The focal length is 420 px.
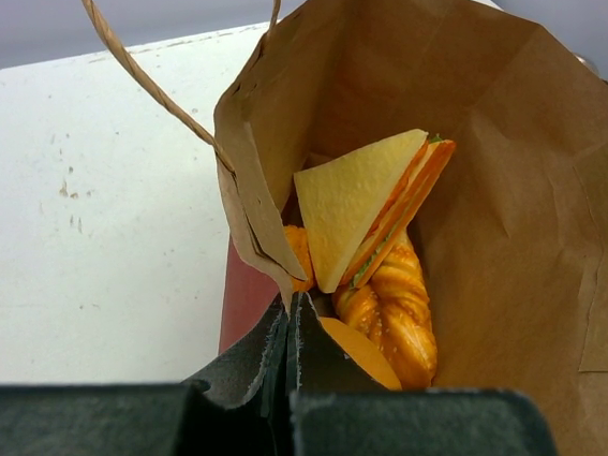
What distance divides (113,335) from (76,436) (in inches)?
15.22

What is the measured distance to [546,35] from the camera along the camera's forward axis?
0.24 metres

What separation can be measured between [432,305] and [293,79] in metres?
0.22

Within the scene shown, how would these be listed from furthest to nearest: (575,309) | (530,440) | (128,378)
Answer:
1. (128,378)
2. (575,309)
3. (530,440)

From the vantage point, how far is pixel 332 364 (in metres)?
0.08

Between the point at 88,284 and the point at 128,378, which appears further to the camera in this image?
the point at 88,284

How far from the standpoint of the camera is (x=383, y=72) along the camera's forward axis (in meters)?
0.30

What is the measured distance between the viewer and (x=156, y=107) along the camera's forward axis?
0.54 metres

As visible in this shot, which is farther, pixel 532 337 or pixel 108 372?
pixel 108 372

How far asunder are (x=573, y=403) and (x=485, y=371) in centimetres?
7.0

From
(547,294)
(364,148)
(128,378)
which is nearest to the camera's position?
(547,294)

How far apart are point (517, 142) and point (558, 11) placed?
25.30 inches

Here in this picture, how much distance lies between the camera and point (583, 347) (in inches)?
8.58

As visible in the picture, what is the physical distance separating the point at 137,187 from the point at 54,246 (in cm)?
10.2

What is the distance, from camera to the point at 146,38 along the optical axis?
0.63 meters

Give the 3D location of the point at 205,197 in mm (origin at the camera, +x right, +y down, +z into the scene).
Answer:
(-109, -33, 470)

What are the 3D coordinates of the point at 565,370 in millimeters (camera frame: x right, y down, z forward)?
(144, 78, 221)

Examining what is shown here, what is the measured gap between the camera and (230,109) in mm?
180

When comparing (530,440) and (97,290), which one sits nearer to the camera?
(530,440)

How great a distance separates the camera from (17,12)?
0.54 m

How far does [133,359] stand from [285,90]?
0.879 ft

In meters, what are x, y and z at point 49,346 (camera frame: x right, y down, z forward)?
(-0.220, 0.102, 0.368)

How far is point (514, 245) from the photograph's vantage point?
0.946 feet
